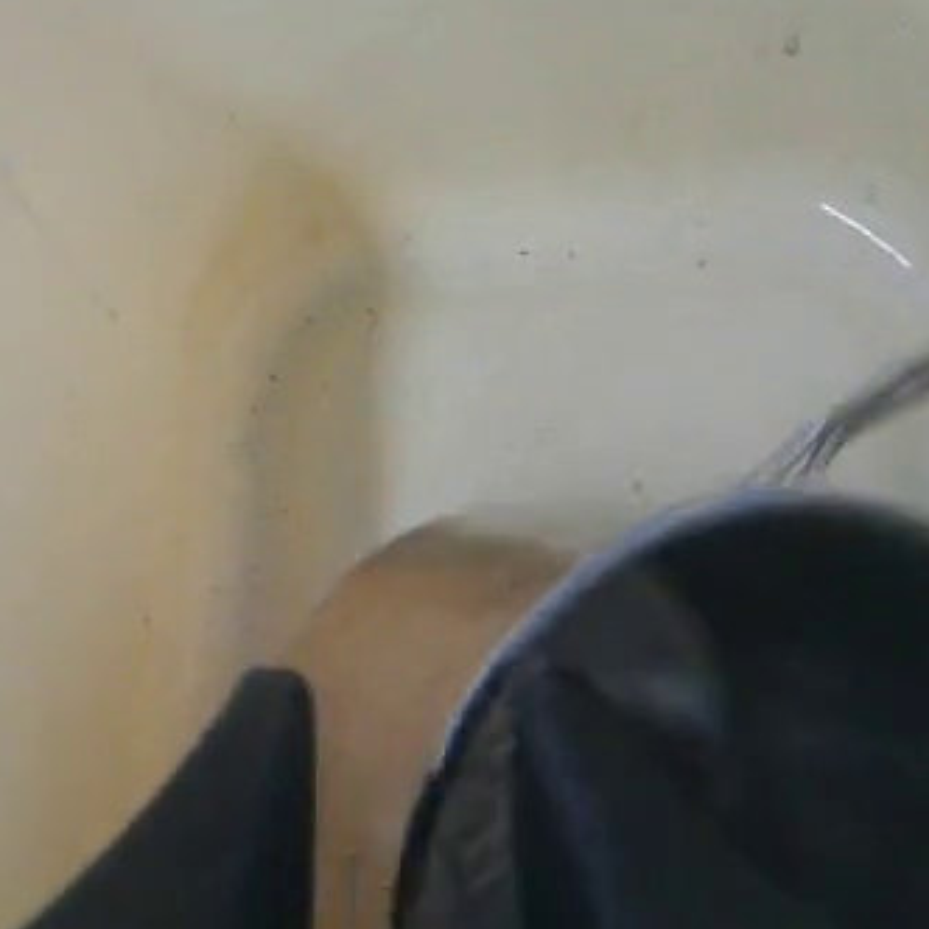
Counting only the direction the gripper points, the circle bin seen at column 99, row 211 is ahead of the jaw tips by 12.3 cm.
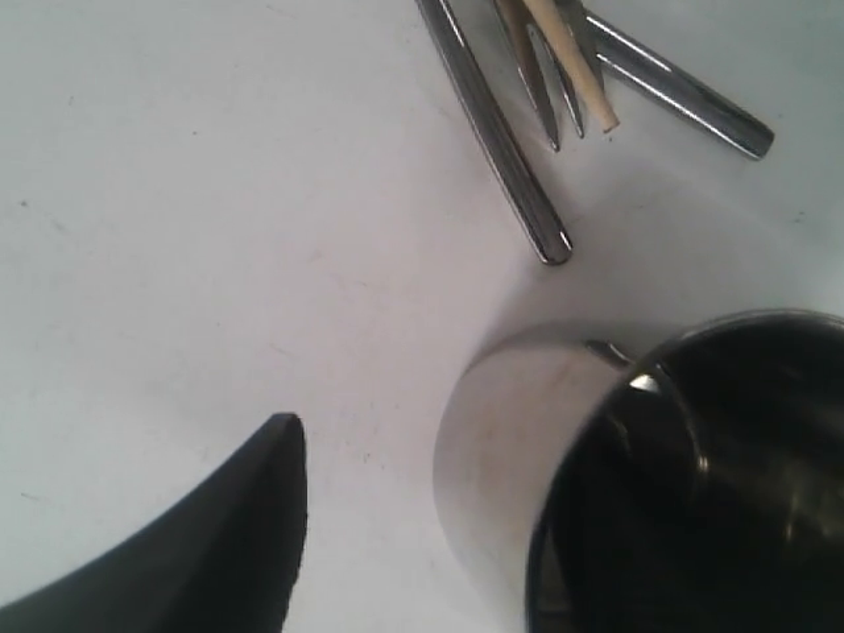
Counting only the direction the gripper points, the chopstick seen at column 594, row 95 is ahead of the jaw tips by 6.6 cm.
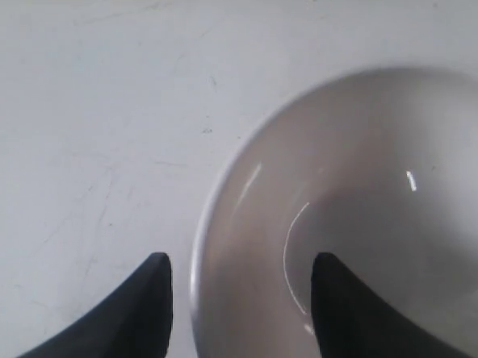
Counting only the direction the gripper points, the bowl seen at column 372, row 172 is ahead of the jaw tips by 3.6 cm.
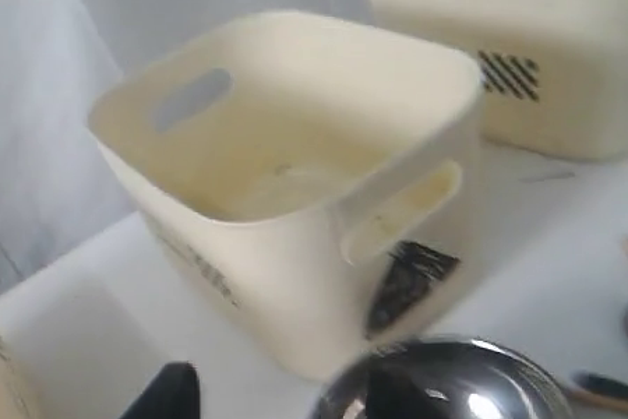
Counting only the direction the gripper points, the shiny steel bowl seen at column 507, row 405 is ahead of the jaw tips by 16.0 cm.
